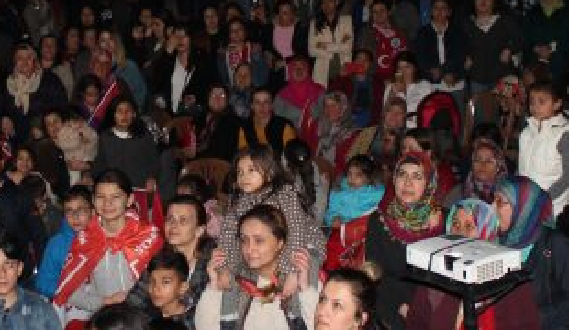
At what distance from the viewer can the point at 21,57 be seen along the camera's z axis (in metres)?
9.96

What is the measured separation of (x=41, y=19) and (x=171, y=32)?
348 centimetres

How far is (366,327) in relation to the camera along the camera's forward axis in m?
4.30

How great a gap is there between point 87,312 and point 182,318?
83 centimetres

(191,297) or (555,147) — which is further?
(555,147)

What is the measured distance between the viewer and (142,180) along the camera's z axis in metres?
8.16

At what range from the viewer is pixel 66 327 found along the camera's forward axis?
226 inches

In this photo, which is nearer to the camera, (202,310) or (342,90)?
(202,310)

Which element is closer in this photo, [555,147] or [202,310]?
[202,310]

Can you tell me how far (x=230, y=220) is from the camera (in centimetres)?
557

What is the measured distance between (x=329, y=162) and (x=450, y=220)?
10.6 ft

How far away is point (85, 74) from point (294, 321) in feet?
19.9

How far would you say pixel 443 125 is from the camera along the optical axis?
8.80m

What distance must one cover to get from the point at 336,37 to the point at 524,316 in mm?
6708

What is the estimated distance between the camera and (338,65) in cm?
1096

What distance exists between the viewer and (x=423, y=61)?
10.5 meters

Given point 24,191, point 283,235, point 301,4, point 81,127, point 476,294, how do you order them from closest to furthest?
point 476,294, point 283,235, point 24,191, point 81,127, point 301,4

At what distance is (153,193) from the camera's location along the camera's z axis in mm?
7164

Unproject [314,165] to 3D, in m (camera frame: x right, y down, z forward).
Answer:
(0.21, 0.01, 8.06)

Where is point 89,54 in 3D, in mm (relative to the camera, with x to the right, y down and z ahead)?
(-1857, -1055, 11061)

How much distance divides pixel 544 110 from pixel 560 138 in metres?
0.20

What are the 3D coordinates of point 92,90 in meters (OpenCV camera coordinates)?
(-1.55, -0.60, 9.40)

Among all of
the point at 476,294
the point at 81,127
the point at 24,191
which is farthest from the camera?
the point at 81,127
